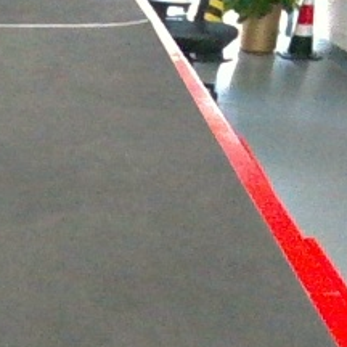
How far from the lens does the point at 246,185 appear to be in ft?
2.475

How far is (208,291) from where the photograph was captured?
0.533 m

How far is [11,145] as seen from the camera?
807mm

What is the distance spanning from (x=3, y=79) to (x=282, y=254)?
2.105 ft

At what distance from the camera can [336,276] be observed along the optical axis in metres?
0.571

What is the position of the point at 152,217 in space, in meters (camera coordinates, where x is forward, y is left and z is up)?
(0.651, 0.022, -0.044)

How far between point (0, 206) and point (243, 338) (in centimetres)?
29.1

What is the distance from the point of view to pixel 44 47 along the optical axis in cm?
129.2

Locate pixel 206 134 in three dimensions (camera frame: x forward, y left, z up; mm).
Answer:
(896, -41, 50)

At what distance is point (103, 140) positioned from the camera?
0.843m

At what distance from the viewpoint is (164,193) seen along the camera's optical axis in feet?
2.325

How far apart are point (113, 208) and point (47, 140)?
20.6 cm

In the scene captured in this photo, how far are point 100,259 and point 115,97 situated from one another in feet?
1.605

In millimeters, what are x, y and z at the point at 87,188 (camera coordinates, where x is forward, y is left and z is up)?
(705, 93, -17)

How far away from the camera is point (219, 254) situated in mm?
595

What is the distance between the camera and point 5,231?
59.2cm

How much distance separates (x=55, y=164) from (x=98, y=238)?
18.7 centimetres
